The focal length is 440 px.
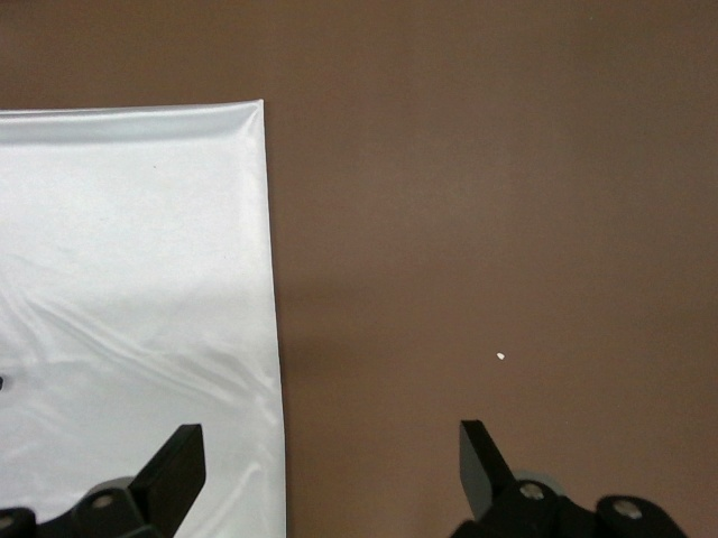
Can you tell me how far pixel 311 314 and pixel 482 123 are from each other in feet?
1.109

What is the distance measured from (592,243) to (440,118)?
0.862 ft

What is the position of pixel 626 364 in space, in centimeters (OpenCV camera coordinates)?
(36.2, 12.9, 58.9)

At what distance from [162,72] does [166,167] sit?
12.3 centimetres

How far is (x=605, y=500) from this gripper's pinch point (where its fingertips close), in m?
0.094

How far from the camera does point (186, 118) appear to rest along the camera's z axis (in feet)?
1.849

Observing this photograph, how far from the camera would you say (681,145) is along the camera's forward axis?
565 mm

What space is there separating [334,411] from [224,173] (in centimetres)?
35.4

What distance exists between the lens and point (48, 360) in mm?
591

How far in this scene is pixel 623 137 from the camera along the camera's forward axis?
0.564 metres

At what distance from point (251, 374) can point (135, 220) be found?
0.852ft

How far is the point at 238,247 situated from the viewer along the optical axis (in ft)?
1.895

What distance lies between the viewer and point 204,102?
56.3 centimetres

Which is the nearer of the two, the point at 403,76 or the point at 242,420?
the point at 403,76

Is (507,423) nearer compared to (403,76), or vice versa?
(403,76)

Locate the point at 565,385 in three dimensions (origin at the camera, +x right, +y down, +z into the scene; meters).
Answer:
(0.280, 0.157, 0.591)

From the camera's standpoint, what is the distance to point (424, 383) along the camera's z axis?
59.2 centimetres

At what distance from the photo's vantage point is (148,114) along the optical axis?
56.3cm

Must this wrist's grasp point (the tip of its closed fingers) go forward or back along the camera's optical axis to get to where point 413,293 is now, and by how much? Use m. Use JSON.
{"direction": "forward", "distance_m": 0.418}

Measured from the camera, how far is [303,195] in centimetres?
57.3

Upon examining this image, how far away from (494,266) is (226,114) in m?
0.405

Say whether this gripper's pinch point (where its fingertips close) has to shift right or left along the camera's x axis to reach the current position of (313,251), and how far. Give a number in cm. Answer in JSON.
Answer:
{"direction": "left", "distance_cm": 5.3}

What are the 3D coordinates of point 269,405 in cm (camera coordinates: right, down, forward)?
(-12.6, 18.4, 59.4)

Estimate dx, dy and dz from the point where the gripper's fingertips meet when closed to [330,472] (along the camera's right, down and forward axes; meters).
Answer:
(-0.033, 0.222, 0.439)
